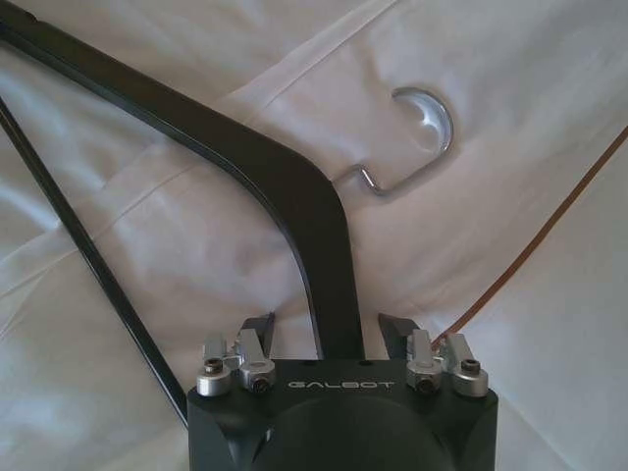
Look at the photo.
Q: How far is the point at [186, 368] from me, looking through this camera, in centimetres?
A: Roughly 20.0 cm.
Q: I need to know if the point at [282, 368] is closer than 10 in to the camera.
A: Yes.
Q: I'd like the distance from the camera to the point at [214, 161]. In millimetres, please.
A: Roughly 223 mm.
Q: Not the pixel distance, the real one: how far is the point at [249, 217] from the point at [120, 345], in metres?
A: Roughly 0.095 m.
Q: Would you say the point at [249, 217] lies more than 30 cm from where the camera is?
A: No.
